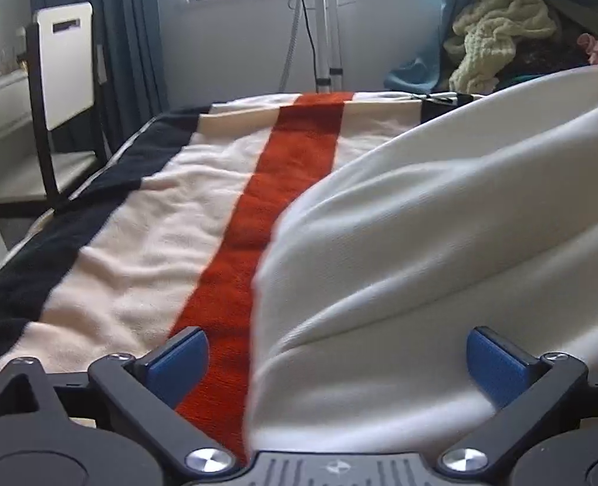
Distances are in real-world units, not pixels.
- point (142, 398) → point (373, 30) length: 174.9 centimeters
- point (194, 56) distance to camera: 170.6 centimeters
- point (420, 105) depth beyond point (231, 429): 41.9 centimeters
